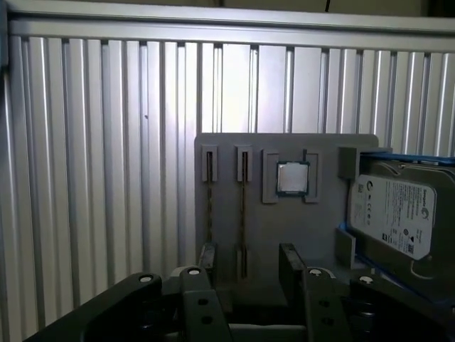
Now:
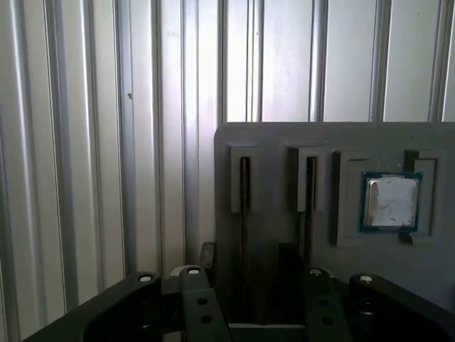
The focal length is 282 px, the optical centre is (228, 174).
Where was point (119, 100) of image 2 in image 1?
[140, 120]
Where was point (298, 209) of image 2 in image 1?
[238, 180]
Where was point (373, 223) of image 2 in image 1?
[282, 189]
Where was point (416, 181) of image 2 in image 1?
[306, 166]
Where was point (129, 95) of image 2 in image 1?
[146, 116]
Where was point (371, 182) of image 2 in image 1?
[280, 166]
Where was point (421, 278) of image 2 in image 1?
[314, 224]
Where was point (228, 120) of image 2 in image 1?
[202, 131]
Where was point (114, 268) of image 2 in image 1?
[134, 218]
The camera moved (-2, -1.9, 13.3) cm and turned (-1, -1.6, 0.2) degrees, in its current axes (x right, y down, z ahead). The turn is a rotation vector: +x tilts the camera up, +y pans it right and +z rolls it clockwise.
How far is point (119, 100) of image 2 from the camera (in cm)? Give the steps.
Same point in image 1: (140, 120)
Lens distortion: small
Without the rotation = (140, 120) rotated by (1, 1.6, -0.2) degrees = (148, 116)
Shift in x = 148 - 119 = 29 px
Pixels from centre = 148 - 228 = -80 px
Depth = (focal length × move right - pixels from centre × move ahead) / shift = (282 × (-2) - (-80) × 13.3) / 29 = (-564 - (-1064)) / 29 = 500 / 29 = 17.2 cm
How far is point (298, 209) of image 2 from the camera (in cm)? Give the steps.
Same point in image 1: (238, 180)
Lens distortion: small
Without the rotation = (238, 180) rotated by (1, 1.6, -0.2) degrees = (246, 175)
Shift in x = 246 - 298 = -52 px
Pixels from centre = 246 - 228 = 18 px
Depth = (focal length × move right - pixels from centre × move ahead) / shift = (282 × (-2) - 18 × 13.3) / (-52) = (-564 - 239.4) / (-52) = -803.4 / (-52) = 15.4 cm
